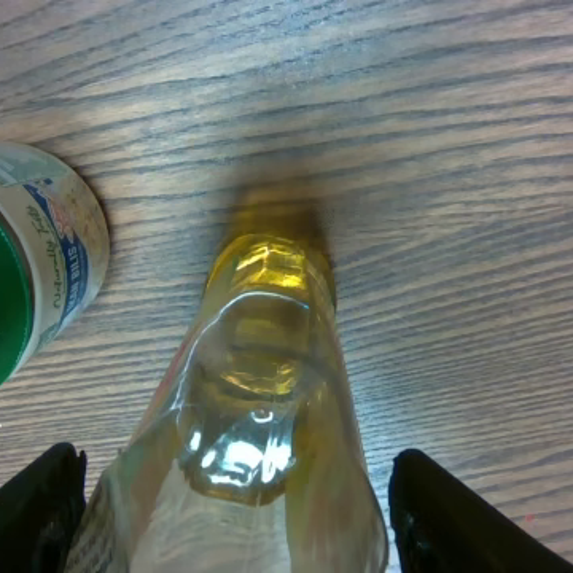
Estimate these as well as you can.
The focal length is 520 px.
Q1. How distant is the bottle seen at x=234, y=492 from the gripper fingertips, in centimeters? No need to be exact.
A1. 2 cm

